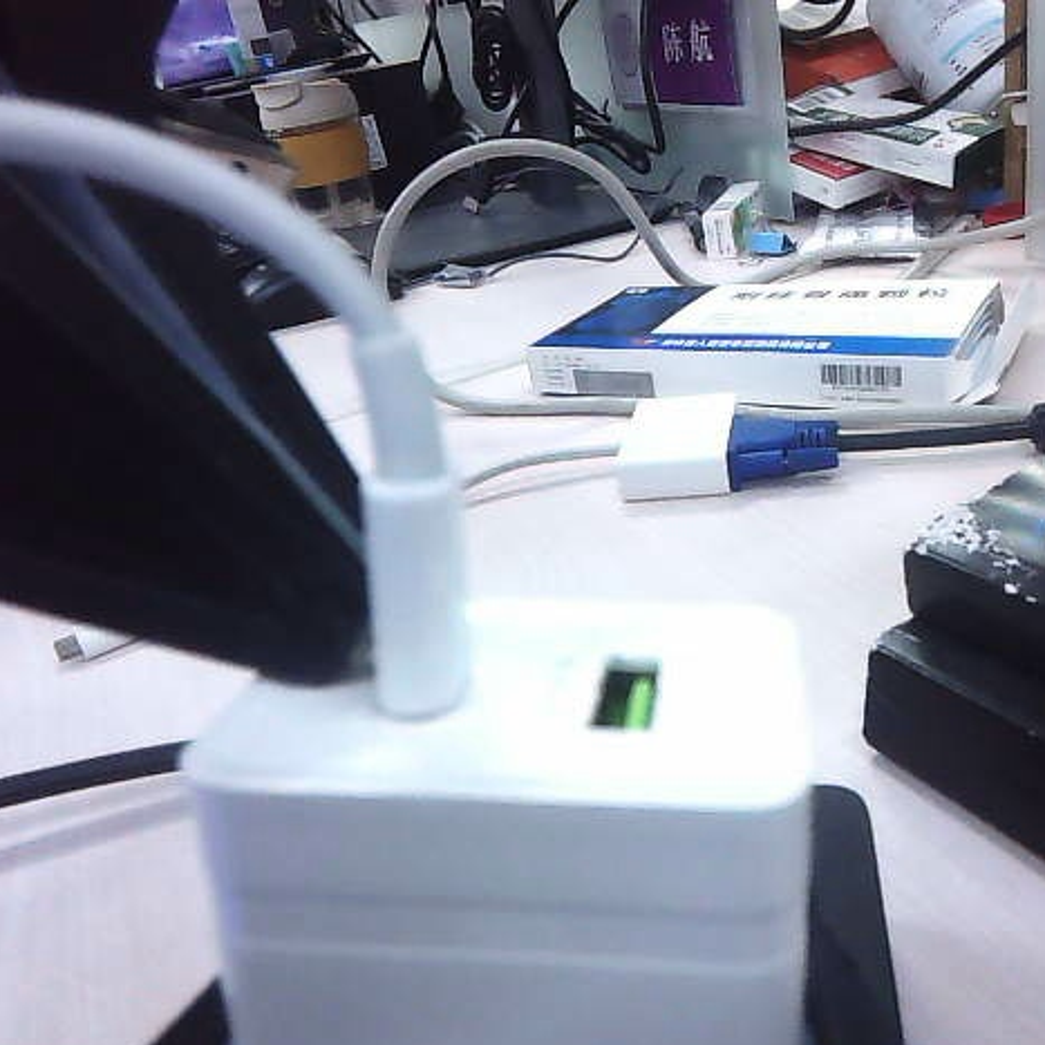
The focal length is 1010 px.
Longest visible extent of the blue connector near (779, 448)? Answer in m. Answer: Approximately 0.037 meters.
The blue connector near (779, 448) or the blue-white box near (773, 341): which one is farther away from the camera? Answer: The blue-white box, by depth.
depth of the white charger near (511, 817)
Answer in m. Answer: Approximately 0.067 meters.
